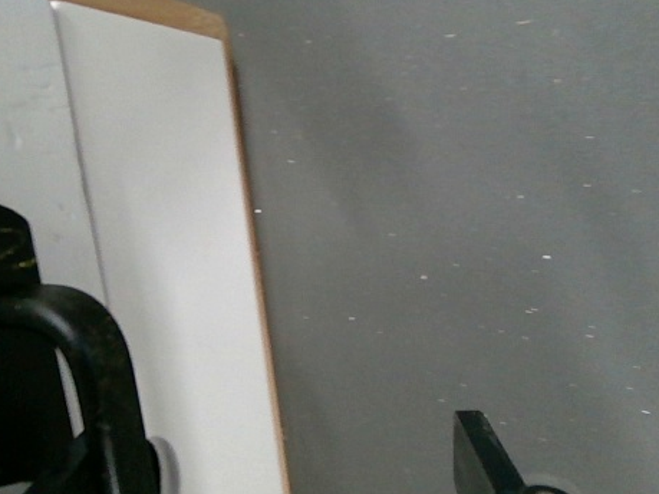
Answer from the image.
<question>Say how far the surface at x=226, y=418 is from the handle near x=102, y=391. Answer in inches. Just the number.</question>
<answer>4.6</answer>
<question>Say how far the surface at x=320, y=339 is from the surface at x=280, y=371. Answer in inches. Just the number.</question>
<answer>1.2</answer>
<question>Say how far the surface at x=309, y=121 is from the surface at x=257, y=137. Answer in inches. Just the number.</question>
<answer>1.1</answer>
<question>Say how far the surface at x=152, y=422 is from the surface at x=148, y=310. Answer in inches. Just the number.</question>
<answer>1.5</answer>
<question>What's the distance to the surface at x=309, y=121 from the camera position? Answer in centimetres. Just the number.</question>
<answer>26.6</answer>
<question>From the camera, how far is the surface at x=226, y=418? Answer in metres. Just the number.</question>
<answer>0.238</answer>
